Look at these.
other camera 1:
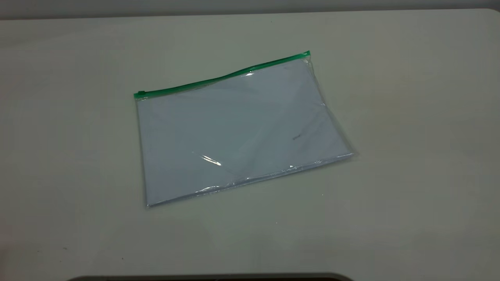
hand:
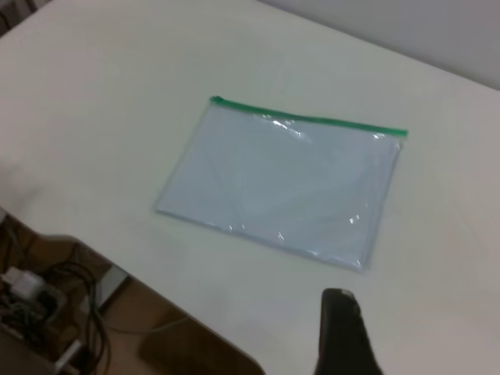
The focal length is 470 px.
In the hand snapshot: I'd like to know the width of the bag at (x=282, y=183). about 30.6 cm
